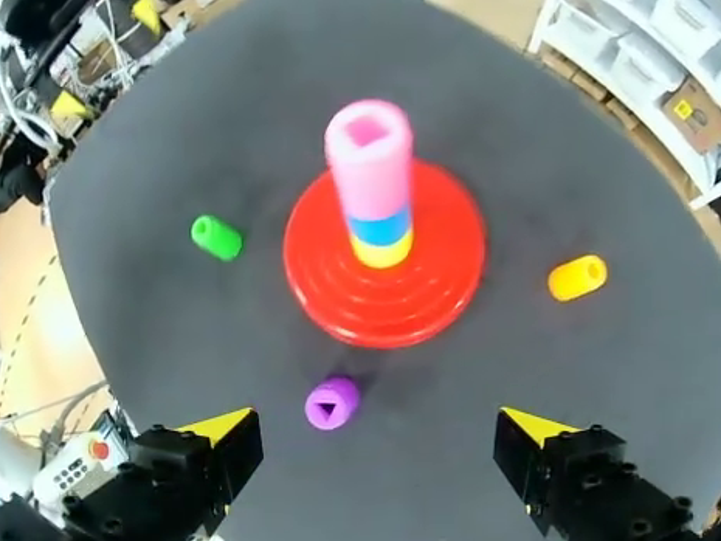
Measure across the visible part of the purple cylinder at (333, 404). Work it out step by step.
Real size: about 3.1 cm
Edges: (316, 387), (348, 419)
Apparent size = sqrt((348 - 316)^2 + (419 - 387)^2) = 45 px
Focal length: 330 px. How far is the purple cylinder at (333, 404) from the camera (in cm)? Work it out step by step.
Distance from the camera = focal length * real size / apparent size = 330 * 3.1 / 45 = 22.7 cm
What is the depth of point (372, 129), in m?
0.126
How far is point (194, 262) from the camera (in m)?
0.291
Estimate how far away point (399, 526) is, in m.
0.248
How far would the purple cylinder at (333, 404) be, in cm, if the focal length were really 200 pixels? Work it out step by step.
Distance from the camera = focal length * real size / apparent size = 200 * 3.1 / 45 = 13.8 cm
